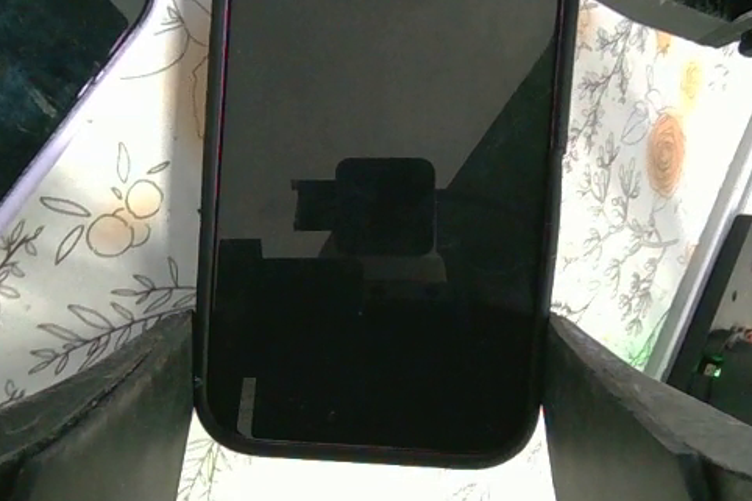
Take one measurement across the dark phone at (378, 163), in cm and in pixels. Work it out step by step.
True size: about 7.2 cm
Endpoints: (206, 153), (558, 174)
Size in pixels = sqrt((558 - 206)^2 + (174 - 153)^2) = 353 px
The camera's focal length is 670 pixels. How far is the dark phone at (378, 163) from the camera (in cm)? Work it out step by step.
Depth = focal length * true size / size in pixels = 670 * 7.2 / 353 = 13.7 cm
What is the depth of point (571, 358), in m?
0.121
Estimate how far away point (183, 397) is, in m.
0.128
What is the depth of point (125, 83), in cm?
13.8
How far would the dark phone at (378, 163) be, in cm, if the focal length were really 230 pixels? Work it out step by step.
Depth = focal length * true size / size in pixels = 230 * 7.2 / 353 = 4.7 cm
